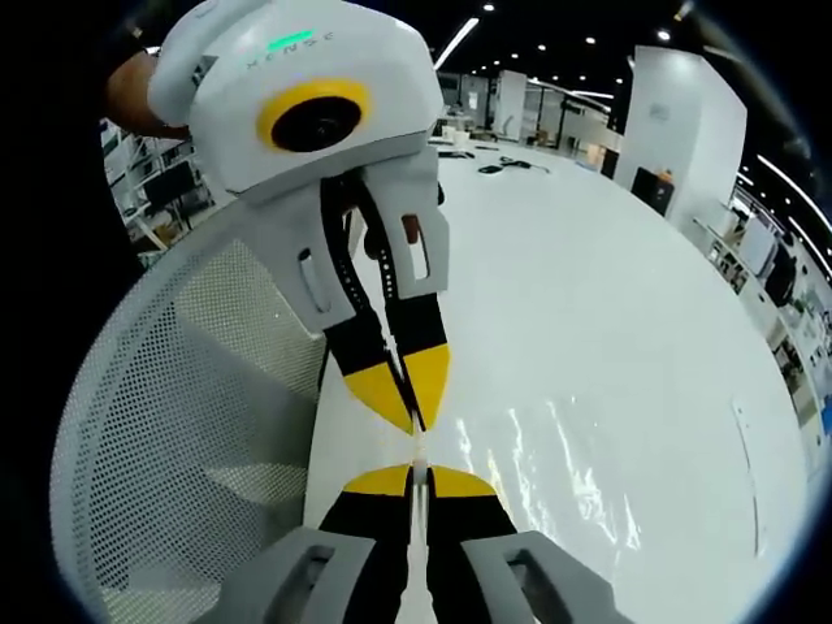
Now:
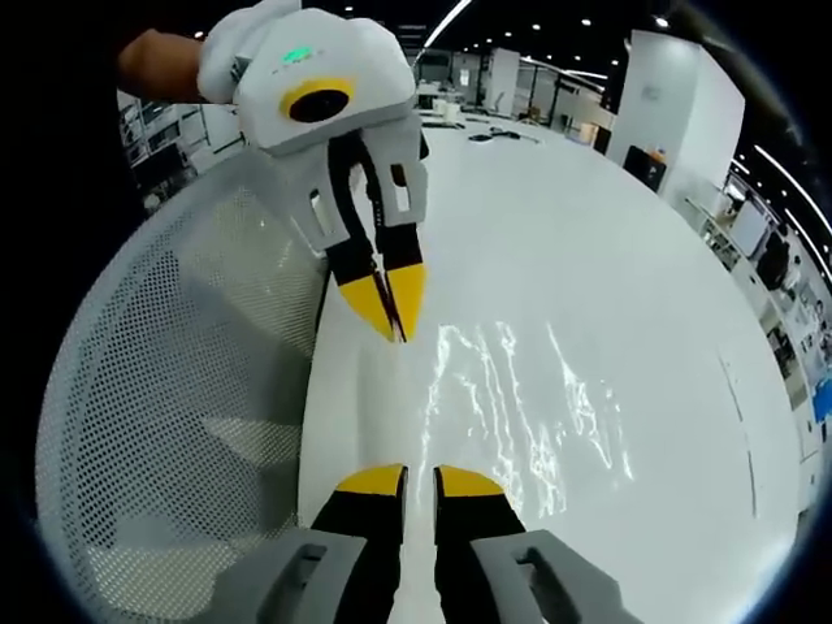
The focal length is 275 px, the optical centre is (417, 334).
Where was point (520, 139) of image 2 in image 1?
[531, 169]
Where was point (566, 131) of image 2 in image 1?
[573, 154]
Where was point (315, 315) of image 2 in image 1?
[316, 382]
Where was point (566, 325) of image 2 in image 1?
[581, 394]
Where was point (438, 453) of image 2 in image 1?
hidden
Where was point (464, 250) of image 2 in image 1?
[476, 309]
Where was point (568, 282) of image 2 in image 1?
[585, 341]
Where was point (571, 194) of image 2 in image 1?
[585, 231]
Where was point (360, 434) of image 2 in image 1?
hidden
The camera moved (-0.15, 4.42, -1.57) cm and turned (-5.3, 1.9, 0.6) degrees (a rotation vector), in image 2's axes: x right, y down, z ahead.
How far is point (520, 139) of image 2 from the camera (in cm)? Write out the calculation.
In image 1: (531, 169)
Lens distortion: too large to triangulate
Depth ≈ 79.2 cm
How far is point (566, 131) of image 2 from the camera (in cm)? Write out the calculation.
In image 1: (573, 154)
Lens distortion: too large to triangulate
Depth ≈ 385.2 cm
